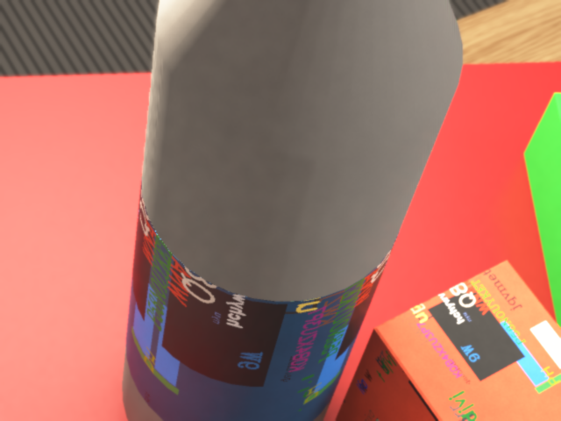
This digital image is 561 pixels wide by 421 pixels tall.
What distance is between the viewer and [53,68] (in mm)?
2364

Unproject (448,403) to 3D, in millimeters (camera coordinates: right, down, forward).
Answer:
(61, 70, 485)

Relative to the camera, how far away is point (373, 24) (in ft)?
1.106

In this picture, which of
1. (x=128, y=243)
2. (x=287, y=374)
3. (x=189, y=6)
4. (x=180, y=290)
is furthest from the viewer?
(x=128, y=243)

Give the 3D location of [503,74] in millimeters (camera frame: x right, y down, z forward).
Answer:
(116, -70, 689)

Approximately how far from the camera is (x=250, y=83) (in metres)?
0.346

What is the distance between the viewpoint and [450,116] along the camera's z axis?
0.669 meters

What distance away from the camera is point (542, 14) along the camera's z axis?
1383 millimetres

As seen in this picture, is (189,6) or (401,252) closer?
(189,6)

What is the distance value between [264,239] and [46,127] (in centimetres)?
26.9

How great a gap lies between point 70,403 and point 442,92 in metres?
0.258

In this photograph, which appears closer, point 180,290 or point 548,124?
point 180,290

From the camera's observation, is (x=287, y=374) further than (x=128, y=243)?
No

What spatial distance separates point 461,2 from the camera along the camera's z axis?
2.596 meters

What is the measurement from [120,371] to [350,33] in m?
0.270

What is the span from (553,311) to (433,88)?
27.9cm

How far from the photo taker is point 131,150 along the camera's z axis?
0.630m

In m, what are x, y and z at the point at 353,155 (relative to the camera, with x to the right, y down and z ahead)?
(0.020, -0.015, 0.354)

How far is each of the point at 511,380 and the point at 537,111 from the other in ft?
0.729

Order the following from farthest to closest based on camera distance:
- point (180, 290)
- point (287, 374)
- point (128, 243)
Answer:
point (128, 243)
point (287, 374)
point (180, 290)

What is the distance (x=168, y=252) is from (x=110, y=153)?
214mm

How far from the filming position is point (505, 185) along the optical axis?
0.650m

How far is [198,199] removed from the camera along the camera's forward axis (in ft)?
1.267
